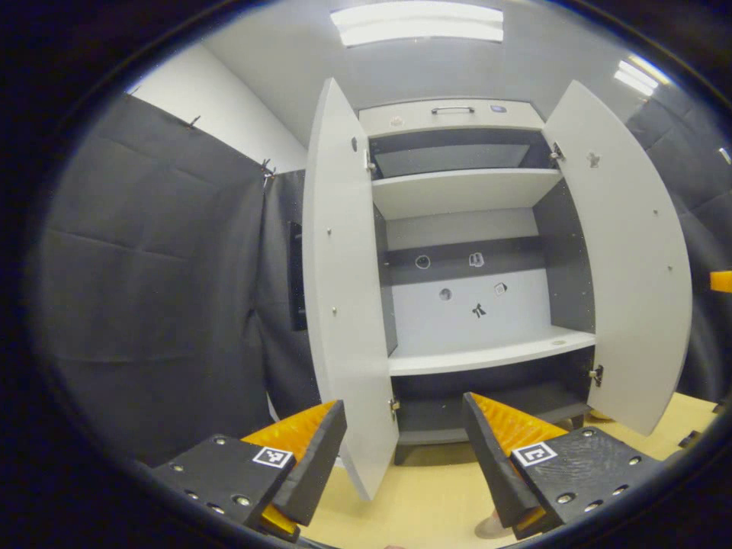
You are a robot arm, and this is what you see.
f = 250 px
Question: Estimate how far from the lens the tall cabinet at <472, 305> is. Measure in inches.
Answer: 28.2 inches.

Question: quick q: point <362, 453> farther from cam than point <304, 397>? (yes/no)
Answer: No.

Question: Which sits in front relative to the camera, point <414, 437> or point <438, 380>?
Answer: Point <414, 437>.

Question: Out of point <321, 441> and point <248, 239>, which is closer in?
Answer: Point <321, 441>.

